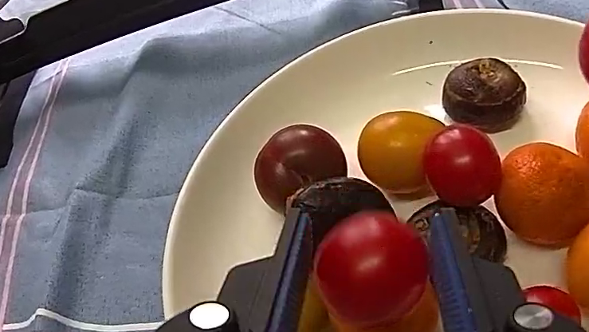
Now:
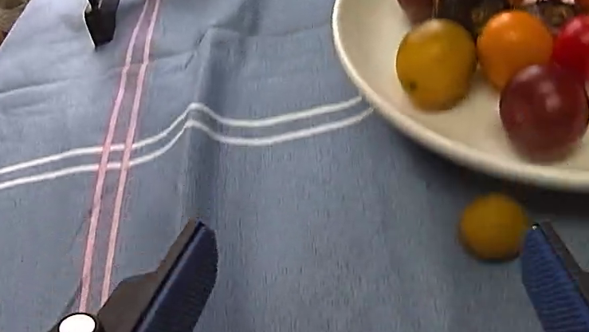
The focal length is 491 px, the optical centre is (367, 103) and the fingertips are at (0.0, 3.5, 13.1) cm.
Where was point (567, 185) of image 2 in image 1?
out of view
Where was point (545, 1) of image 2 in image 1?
[448, 208]
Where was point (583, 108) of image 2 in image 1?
out of view
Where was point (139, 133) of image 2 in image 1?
[9, 312]
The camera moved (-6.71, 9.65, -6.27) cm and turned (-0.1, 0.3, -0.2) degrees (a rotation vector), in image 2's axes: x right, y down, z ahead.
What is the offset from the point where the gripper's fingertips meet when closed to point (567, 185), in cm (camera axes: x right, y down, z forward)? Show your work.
Match in image 1: out of view, so can't triangulate
Depth ≈ 16.2 cm
Right of the camera ≈ 7.1 cm
Down from the camera ≈ 2.9 cm
From the fingertips = (right, down, depth) - fingertips = (7.1, 2.9, 16.2) - (0.0, 3.5, 13.1) = (7.1, -0.6, 3.1) cm
Between the fingers? no
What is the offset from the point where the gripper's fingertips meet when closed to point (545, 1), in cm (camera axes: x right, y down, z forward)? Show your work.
Match in image 1: (448, 208)
Lens distortion: large, but it mostly cancels out here
Without the rotation = (448, 208) rotated by (0.1, -0.3, 0.2) degrees = (445, 207)
Parallax in y = 207 - 1 = 206 px
Pixels from centre = 207 - 103 = 104 px
Depth = (focal length * move down - pixels from centre * move ahead) / parallax = (491 * 9.65 - 104 * (-6.27)) / 206 = (4738.15 - (-652.08)) / 206 = 5390.23 / 206 = 26.2 cm
Right of the camera ≈ 10.1 cm
Down from the camera ≈ -5.8 cm
From the fingertips = (right, down, depth) - fingertips = (10.1, -5.8, 26.2) - (0.0, 3.5, 13.1) = (10.1, -9.3, 13.1) cm
Between the fingers? no
